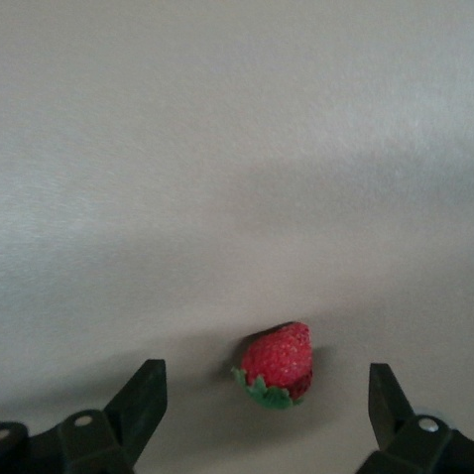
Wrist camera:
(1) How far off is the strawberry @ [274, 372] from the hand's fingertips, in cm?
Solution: 1.8cm
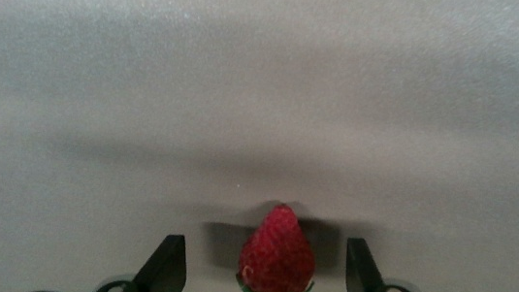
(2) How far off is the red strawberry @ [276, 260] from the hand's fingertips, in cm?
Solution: 2.6cm
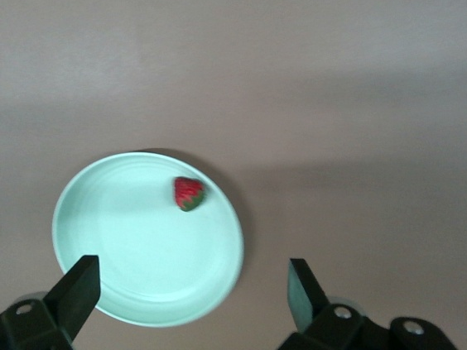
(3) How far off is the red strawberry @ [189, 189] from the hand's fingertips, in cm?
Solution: 15.2cm
